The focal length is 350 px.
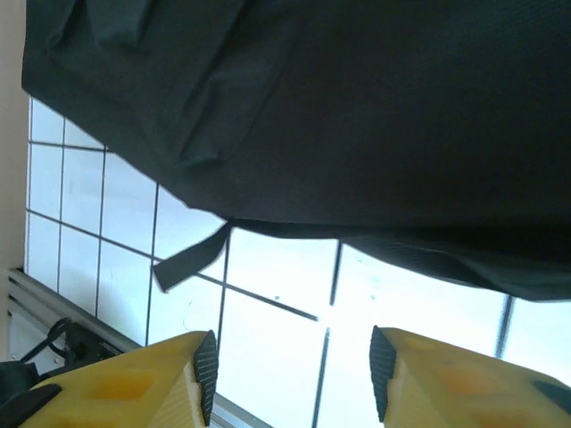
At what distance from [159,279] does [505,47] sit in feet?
0.429

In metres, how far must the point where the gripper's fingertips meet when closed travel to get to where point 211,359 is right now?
0.022

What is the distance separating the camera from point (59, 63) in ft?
0.759

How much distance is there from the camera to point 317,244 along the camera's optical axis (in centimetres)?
24.6

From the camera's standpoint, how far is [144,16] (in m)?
0.175

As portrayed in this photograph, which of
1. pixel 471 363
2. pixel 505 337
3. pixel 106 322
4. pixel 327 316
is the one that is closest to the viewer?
pixel 471 363

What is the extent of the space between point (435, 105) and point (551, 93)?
0.098 feet

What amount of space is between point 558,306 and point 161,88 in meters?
0.220

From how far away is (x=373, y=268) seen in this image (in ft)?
0.733

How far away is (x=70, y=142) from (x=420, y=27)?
0.455 metres

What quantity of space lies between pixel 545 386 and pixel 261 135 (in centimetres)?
11.6

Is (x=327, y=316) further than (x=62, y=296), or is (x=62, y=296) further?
(x=62, y=296)

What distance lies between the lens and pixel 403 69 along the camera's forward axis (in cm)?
11.4

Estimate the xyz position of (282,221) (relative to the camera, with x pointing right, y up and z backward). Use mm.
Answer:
(-1, -1, -135)

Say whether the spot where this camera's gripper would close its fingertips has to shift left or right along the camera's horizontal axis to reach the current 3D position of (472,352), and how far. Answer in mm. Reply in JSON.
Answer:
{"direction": "right", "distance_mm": 37}

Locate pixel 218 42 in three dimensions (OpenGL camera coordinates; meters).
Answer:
(-0.029, 0.077, -0.154)

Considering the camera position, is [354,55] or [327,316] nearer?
[354,55]

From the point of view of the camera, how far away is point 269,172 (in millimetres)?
139

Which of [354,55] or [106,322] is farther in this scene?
[106,322]

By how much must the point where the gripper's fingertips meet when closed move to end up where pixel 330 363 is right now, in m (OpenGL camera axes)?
(0.029, -0.066, -0.150)

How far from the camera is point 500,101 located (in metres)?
0.103

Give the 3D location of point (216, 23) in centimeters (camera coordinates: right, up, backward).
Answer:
(-3.0, 8.5, -15.3)

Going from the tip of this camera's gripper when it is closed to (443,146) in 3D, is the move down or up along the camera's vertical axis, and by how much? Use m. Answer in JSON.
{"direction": "up", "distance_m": 0.057}

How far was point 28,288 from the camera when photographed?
52.8cm

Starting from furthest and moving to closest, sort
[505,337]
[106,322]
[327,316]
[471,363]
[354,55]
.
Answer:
[106,322], [327,316], [505,337], [354,55], [471,363]

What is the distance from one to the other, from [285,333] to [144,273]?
0.178 m

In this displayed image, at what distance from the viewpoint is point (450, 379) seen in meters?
0.068
